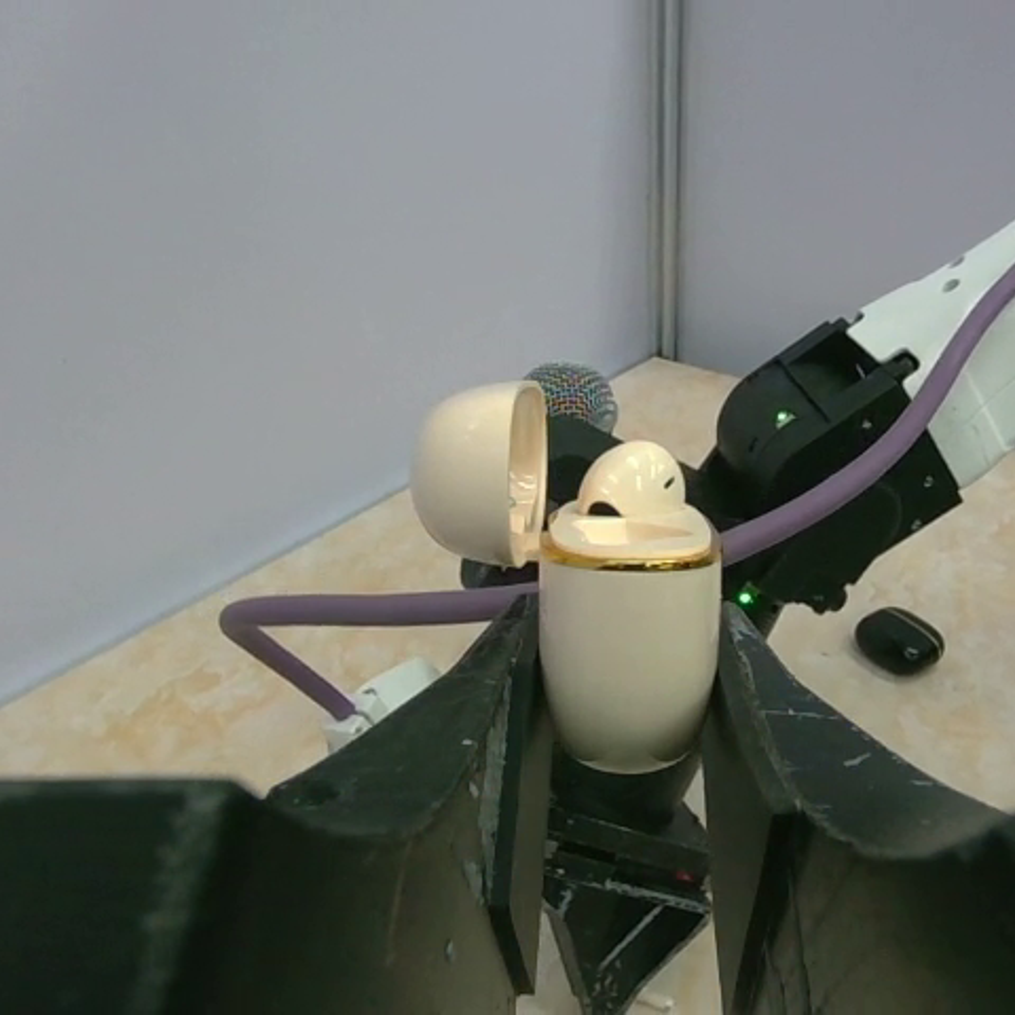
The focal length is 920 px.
**The whitish earbud at pixel (631,487): how wide?**
Around 1.2 centimeters, I'd say.

**Please tell me the depth of the whitish earbud at pixel (631,487) as seen from the camera.**
It's roughly 11.0 centimeters from the lens.

